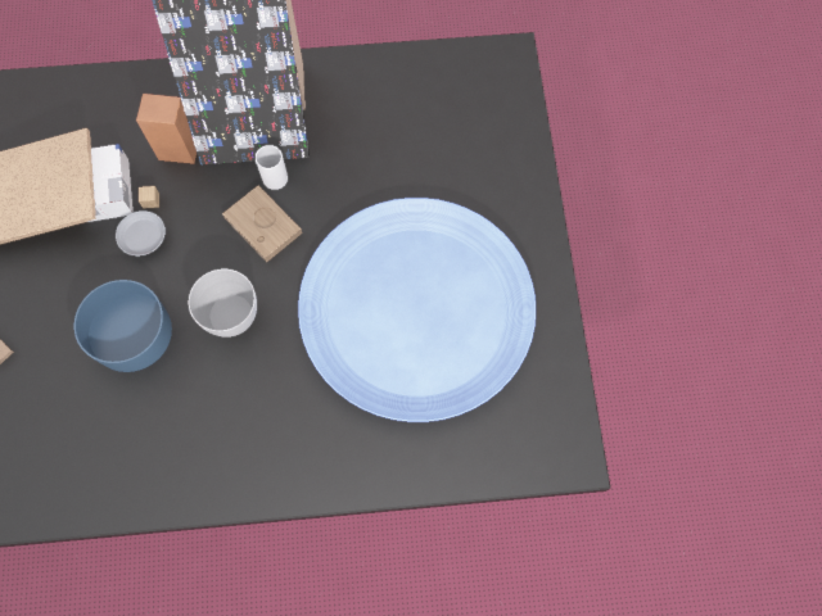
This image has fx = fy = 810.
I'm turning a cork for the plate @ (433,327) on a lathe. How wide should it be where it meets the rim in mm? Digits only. 264
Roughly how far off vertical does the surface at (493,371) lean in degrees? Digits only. 60
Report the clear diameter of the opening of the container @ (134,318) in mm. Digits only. 92
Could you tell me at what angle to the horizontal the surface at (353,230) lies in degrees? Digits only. 33
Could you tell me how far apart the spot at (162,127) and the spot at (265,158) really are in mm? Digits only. 121
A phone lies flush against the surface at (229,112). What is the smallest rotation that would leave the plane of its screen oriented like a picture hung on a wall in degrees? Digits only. 19
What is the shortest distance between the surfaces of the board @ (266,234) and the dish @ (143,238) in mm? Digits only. 69
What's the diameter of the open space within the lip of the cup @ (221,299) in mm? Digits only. 69
